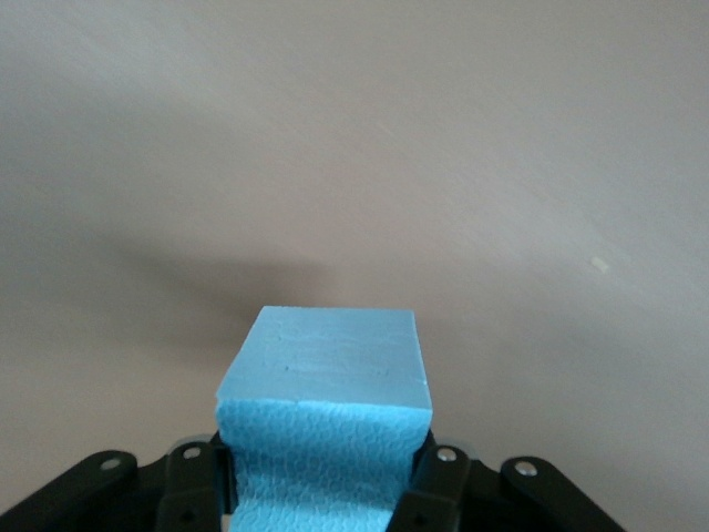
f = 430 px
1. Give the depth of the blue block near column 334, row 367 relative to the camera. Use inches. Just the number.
4.9
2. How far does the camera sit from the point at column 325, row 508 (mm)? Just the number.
119
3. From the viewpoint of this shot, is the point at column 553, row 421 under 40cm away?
Yep
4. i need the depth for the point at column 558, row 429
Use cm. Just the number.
27.3
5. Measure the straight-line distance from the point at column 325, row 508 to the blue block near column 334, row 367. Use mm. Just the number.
39
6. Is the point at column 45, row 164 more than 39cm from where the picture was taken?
Nope
